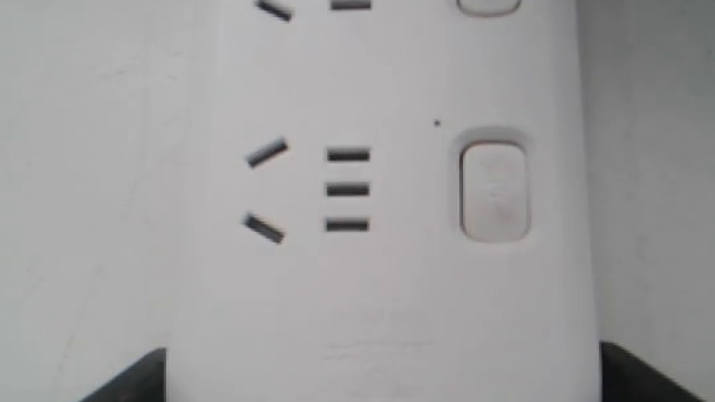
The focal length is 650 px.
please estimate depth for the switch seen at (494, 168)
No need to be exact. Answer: 11 cm
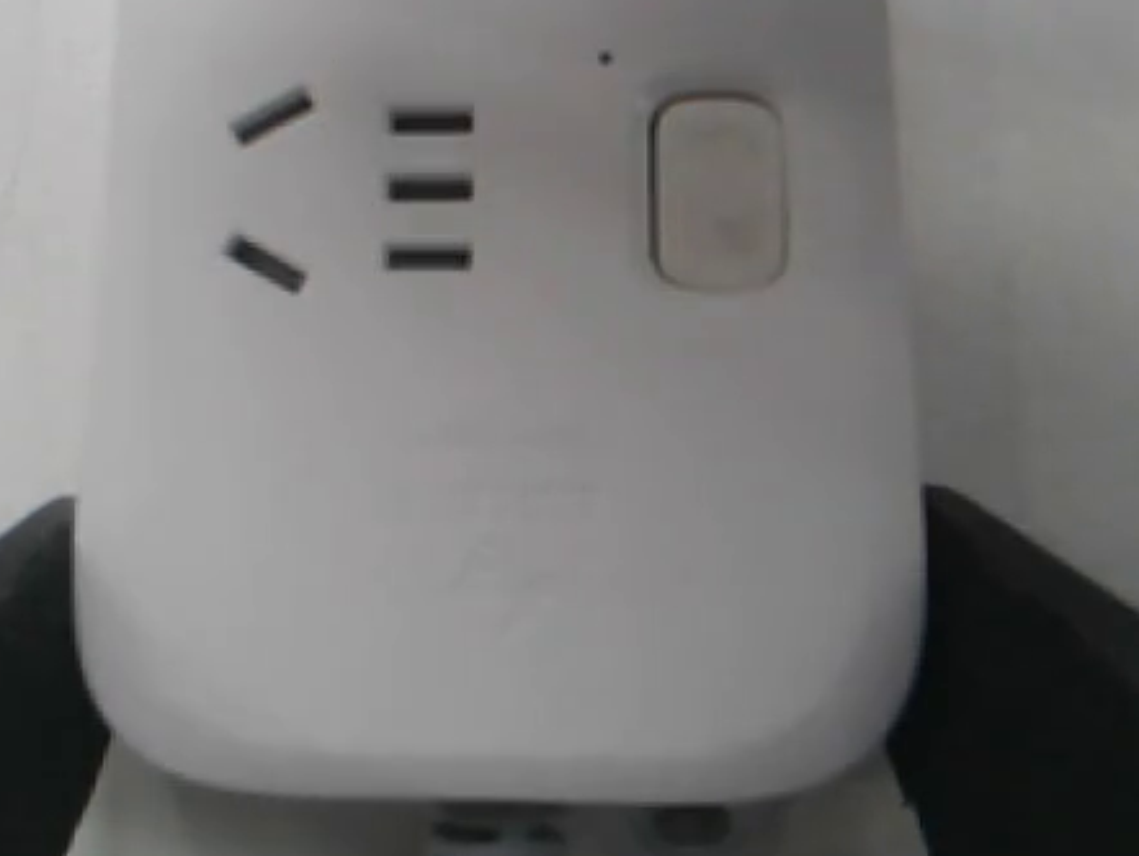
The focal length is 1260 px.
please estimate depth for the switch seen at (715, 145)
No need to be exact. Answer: 11 cm
